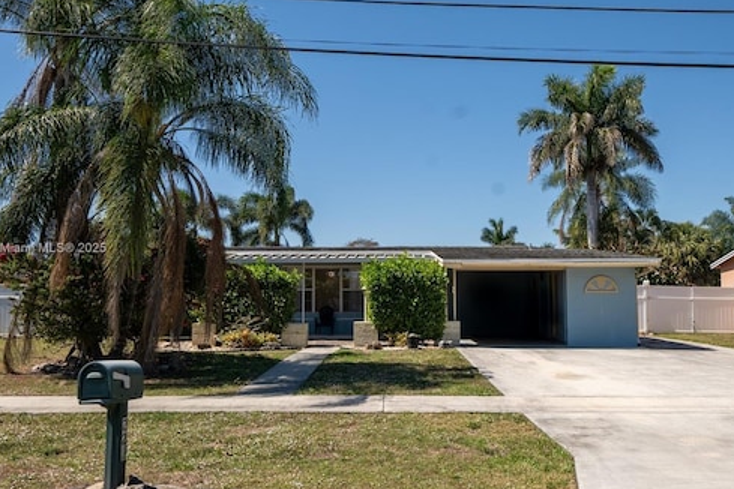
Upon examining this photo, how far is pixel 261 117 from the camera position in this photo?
45.2 feet

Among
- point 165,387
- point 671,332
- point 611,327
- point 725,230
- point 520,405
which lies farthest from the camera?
point 725,230

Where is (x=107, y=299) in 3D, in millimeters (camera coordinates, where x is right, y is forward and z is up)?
(-4767, 13454, -1009)

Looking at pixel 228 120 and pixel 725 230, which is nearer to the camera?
pixel 228 120

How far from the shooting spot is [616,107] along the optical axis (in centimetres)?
3312

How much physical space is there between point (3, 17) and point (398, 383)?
34.5ft

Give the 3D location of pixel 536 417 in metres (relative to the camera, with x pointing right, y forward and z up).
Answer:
(2.25, 9.48, -2.30)

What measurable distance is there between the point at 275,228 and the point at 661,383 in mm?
35586

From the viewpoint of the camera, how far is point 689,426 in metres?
8.83

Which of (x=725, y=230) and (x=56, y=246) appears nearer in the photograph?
(x=56, y=246)

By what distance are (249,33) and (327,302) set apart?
1275 cm

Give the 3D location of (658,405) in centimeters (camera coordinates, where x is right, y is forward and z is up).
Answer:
(424, 1033, -235)

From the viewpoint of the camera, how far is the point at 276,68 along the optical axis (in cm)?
1353

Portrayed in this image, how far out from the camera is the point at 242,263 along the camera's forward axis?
2282cm

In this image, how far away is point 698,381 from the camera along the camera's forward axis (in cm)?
1289

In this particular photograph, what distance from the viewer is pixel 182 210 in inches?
541

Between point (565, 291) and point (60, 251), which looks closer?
point (60, 251)

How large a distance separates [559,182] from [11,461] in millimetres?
32810

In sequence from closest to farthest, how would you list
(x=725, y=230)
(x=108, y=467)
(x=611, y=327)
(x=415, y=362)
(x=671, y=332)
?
(x=108, y=467)
(x=415, y=362)
(x=611, y=327)
(x=671, y=332)
(x=725, y=230)

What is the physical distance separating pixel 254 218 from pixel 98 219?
34525 mm

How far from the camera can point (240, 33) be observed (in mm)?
12877

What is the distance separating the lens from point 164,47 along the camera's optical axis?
1219 centimetres

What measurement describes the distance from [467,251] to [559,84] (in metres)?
13.0
